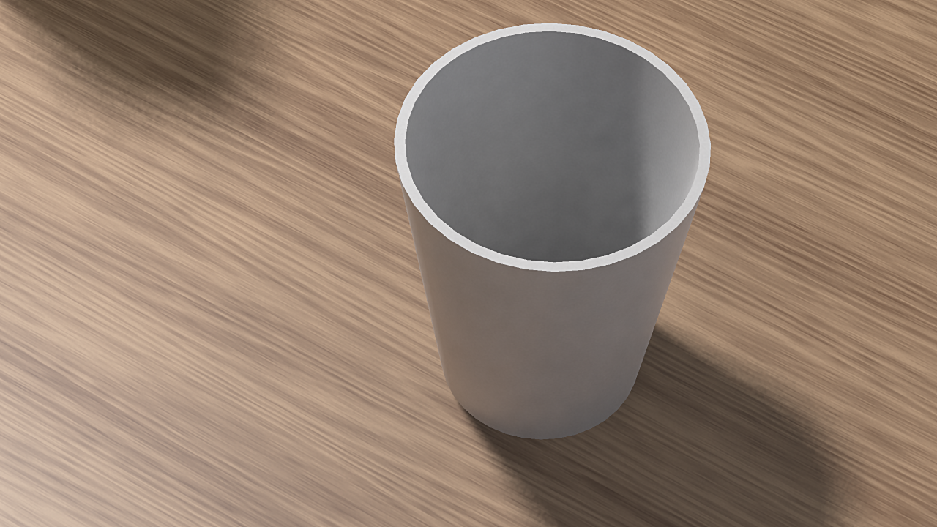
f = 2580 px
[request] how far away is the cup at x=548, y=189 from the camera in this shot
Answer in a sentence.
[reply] The camera is separated from the cup at x=548, y=189 by 76.7 centimeters.
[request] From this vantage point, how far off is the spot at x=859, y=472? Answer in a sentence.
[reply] The distance between the camera and the spot at x=859, y=472 comes out to 75.9 centimeters.
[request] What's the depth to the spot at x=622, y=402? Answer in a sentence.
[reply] Relative to the camera, the spot at x=622, y=402 sits at a depth of 77.1 centimeters.
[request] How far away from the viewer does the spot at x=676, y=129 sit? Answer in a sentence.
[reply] The distance between the lens and the spot at x=676, y=129 is 71.7 centimeters.
